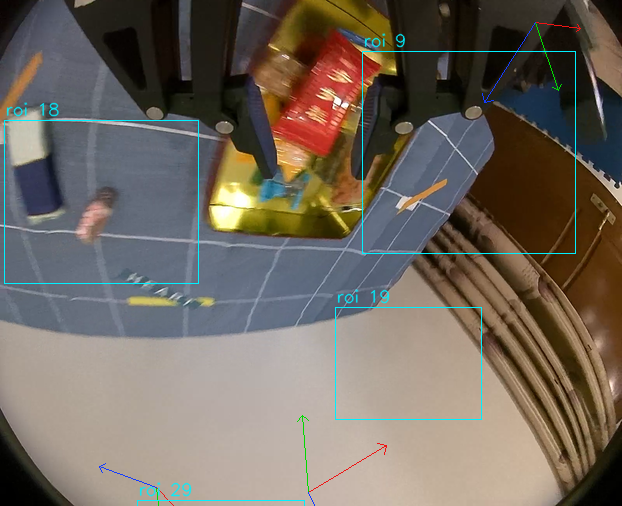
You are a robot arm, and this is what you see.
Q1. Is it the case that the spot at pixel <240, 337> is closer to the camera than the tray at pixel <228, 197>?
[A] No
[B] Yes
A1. [A]

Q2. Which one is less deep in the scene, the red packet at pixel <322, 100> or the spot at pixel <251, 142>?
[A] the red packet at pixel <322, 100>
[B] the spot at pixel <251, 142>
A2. [B]

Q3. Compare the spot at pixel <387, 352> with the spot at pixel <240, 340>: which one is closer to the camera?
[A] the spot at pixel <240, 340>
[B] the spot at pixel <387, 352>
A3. [A]

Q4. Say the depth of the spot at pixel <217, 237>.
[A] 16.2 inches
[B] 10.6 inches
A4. [B]

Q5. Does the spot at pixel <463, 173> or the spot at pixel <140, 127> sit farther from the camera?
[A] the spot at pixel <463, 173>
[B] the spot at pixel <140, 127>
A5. [A]

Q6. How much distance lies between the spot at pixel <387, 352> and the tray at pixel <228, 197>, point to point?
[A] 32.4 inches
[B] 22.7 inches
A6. [B]

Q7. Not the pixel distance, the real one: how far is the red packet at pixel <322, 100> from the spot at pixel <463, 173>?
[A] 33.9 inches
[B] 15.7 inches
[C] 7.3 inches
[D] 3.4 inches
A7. [B]

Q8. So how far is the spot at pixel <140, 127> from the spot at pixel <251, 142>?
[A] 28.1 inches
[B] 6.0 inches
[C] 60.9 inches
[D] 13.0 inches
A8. [B]

